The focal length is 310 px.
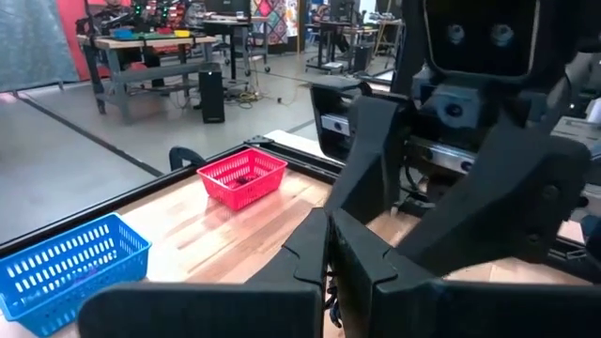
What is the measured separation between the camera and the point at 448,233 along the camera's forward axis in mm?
103

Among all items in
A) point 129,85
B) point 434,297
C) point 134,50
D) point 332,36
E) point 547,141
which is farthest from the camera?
point 332,36

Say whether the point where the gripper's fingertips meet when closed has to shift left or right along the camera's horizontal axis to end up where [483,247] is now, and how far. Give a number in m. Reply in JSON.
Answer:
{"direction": "right", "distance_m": 0.057}

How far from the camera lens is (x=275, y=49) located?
5.227 meters

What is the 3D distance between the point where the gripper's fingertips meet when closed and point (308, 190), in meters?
0.557

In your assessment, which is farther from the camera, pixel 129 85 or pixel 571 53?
pixel 129 85

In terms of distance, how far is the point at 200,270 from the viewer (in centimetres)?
44.7

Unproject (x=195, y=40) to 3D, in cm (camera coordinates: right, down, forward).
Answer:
(-125.3, -153.7, 355.9)

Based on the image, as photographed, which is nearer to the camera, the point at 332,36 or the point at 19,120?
the point at 19,120

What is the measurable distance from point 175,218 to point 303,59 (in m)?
5.314

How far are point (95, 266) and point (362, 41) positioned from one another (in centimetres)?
496.3

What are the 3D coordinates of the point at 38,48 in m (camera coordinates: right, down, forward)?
(-3.369, -1.570, 3.840)

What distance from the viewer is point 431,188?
0.167m

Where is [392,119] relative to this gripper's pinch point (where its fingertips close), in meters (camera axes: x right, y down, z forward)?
(0.032, -0.044, 0.034)

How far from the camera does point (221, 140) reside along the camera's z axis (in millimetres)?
3024

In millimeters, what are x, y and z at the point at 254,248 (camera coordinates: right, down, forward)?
(-79, 125, 495)

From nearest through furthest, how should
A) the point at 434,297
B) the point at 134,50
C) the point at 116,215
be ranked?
the point at 434,297, the point at 116,215, the point at 134,50

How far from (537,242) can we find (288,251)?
0.106 meters

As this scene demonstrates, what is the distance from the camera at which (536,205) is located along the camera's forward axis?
11.0cm

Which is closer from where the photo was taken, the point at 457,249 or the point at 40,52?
the point at 457,249

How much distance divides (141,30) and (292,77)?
2.539 metres

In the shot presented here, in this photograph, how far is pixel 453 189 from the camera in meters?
0.113

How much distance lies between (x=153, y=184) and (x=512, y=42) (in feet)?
2.113

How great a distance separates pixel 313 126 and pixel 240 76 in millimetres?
2097

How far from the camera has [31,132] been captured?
3028 millimetres

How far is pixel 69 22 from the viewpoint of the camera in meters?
3.999

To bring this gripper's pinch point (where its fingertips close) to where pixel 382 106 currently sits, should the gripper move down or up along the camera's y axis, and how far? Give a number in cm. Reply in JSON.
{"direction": "up", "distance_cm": 5.1}
